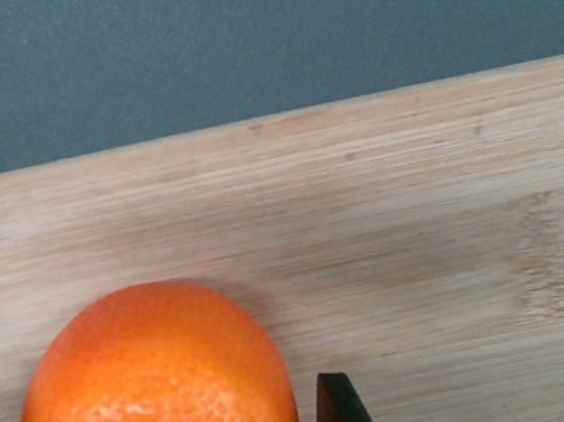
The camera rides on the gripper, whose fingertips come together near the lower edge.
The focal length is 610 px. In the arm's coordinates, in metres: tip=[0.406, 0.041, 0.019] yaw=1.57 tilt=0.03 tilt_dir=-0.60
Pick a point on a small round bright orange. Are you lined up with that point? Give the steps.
Small round bright orange: pixel (159, 419)
Going straight down, the gripper lands at: (158, 418)
Offset right in the picture ≈ 0.005 m
Offset up in the picture ≈ 0.021 m
Picture right, in the arm's axes = (cos(yaw), sin(yaw)) = (cos(1.57), sin(1.57)) = (0.001, 1.000)
Picture up, in the arm's axes = (-sin(yaw), cos(yaw)) = (-1.000, 0.001)
Move = offset right * picture right + offset up * picture up = 0.005 * (0.001, 1.000) + 0.021 * (-1.000, 0.001) = (-0.021, 0.005) m
Target = tip + move = (0.406, 0.041) + (-0.021, 0.005) = (0.385, 0.046) m
Length of the move = sqrt((-0.021)^2 + 0.005^2) = 0.022 m
Lined up (within 0.02 m)? 0.022 >= 0.02, so no
